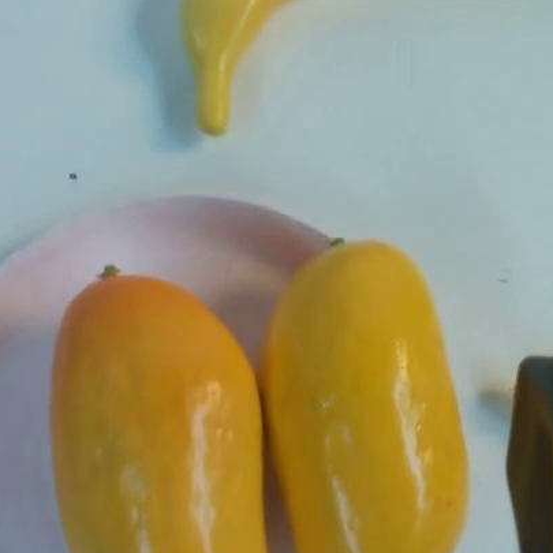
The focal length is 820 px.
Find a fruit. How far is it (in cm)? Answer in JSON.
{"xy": [355, 374], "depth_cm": 23.5}
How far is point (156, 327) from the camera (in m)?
0.253
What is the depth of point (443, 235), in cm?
32.4
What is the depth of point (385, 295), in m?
0.248
